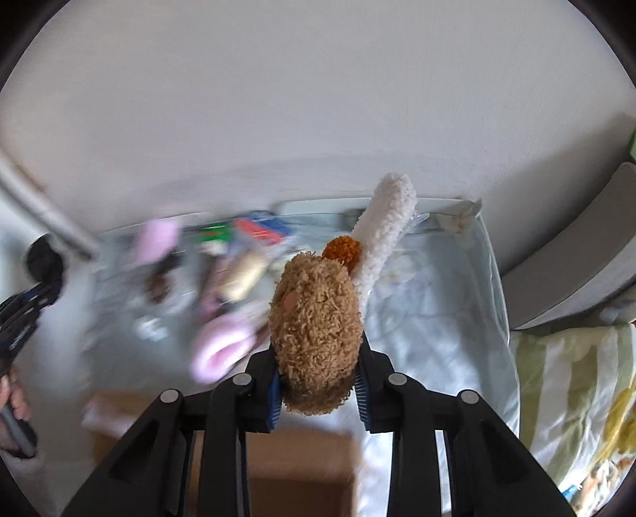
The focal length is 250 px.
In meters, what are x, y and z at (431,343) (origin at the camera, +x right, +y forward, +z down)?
(0.129, 0.249, 0.085)

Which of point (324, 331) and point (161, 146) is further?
point (161, 146)

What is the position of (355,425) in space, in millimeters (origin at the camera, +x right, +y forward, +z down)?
(40, 225, 170)

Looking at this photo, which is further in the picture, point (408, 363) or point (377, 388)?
point (408, 363)

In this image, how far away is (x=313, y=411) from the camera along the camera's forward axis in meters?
0.082

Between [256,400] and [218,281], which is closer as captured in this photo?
[256,400]

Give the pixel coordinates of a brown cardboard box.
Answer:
(302, 469)

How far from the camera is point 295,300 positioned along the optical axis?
0.265ft

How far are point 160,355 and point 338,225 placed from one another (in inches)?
12.89

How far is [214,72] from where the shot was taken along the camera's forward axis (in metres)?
0.126

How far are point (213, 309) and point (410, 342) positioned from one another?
9.74 inches

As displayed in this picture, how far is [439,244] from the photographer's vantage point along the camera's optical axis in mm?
289

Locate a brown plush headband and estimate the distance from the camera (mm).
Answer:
[318, 326], 77 mm

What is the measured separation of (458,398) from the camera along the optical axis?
2.40 inches

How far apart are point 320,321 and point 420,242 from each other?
25.8 cm

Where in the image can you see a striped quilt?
(576,390)

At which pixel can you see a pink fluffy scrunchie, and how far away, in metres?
(223, 346), 0.258 metres

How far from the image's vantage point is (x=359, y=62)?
0.409ft

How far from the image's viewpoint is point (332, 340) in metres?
0.078

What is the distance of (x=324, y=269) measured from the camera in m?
0.085

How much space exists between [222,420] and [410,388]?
0.188 ft
